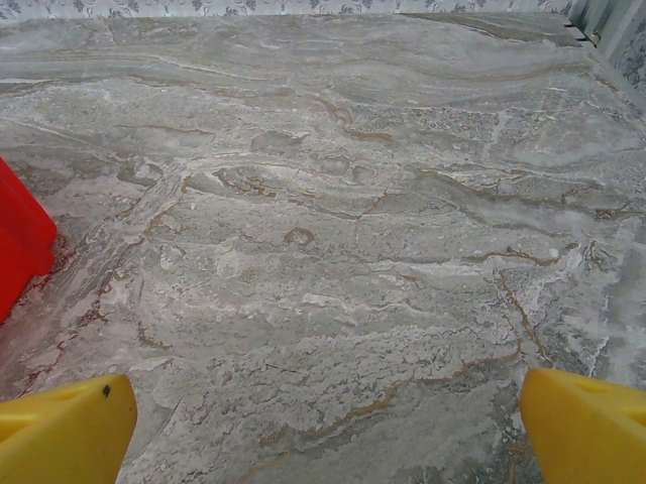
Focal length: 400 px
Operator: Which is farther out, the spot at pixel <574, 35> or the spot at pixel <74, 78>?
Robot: the spot at pixel <574, 35>
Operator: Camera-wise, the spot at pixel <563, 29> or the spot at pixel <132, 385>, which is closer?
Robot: the spot at pixel <132, 385>
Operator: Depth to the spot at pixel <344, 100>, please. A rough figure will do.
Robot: 27 centimetres
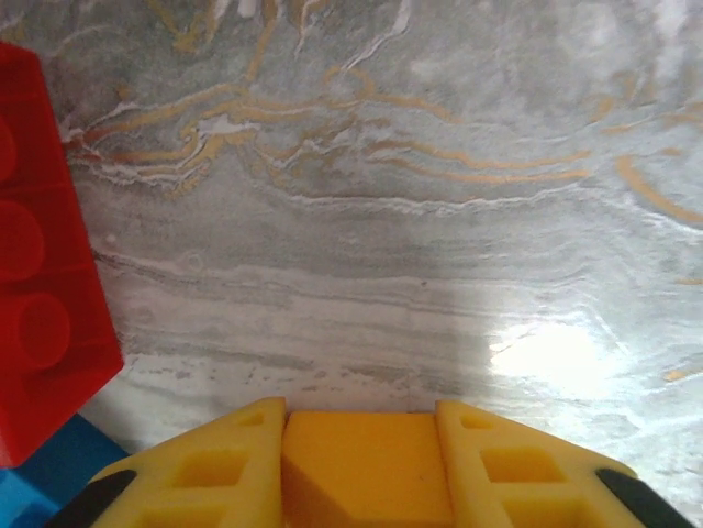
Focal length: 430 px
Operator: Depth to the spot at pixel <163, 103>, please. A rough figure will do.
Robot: 8 centimetres
